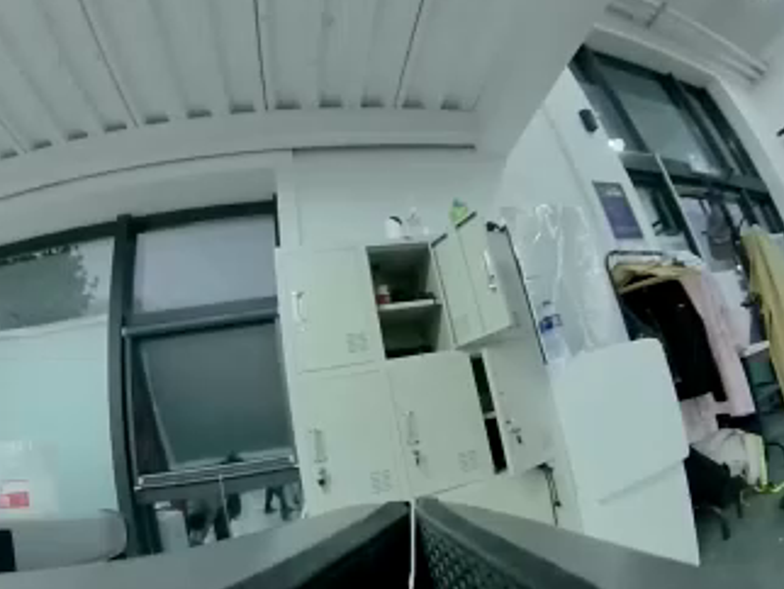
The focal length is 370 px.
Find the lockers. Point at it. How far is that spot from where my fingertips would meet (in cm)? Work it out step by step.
Where the fingertips would meet: pixel (388, 496), depth ≈ 10.7 cm
Lockers: pixel (412, 373), depth ≈ 119.5 cm
Forward = object depth − fingertip depth = 119.5 − 10.7 = 108.8 cm
Right of the fingertips ≈ 1.2 cm
Down from the fingertips ≈ 11.2 cm
Straight-line distance = √(forward² + right² + down²) = √(108.8² + 1.2² + 11.2²) = 109.4 cm
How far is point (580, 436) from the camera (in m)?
1.184
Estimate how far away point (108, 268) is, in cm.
174.6
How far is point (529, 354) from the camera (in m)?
1.301
